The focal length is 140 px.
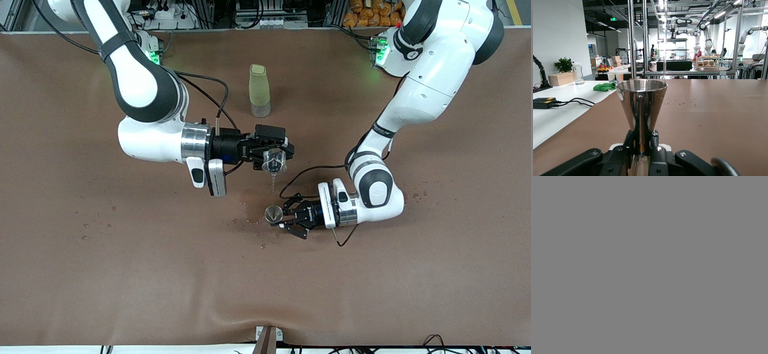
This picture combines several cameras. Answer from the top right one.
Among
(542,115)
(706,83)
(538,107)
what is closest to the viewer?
(542,115)

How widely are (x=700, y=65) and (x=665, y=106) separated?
169.4cm

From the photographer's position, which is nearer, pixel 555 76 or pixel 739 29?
pixel 555 76

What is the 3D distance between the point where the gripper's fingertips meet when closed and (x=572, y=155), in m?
0.29

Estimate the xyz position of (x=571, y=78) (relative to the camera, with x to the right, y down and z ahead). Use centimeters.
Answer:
(-77.6, -10.2, 136.1)

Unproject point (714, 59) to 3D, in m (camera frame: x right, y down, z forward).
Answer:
(0.916, -0.437, 2.060)

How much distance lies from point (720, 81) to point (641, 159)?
1221 mm

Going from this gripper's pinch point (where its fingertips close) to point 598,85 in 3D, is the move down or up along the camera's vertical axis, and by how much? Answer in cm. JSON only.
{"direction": "up", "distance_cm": 9.5}

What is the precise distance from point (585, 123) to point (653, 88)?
0.47m

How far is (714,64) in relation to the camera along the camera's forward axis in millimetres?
2052

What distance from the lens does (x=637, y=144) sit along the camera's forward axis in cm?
14.0

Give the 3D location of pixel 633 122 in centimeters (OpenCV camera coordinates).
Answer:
(-1.7, 3.0, 13.1)

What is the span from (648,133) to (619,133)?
0.35 metres

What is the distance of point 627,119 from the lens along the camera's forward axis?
0.445 feet

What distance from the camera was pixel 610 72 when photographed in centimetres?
205.4

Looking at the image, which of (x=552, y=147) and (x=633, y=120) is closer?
(x=633, y=120)

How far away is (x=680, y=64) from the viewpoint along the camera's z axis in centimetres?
194.0

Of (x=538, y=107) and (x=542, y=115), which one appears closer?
(x=542, y=115)

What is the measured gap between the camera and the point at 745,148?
0.37 metres

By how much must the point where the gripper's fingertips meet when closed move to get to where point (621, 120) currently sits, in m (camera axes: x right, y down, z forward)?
(-0.103, 0.056, 0.380)

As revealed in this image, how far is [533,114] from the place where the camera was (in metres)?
0.64

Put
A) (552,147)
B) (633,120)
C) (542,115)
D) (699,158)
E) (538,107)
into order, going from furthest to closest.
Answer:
(538,107)
(542,115)
(552,147)
(633,120)
(699,158)

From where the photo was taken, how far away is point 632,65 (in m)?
1.42

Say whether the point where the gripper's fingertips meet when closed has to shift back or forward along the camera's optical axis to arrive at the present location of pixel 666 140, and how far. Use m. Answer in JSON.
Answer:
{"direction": "forward", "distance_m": 0.249}

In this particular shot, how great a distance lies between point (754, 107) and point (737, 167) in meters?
0.44

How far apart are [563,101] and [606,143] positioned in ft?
1.86

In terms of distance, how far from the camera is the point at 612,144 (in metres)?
0.40
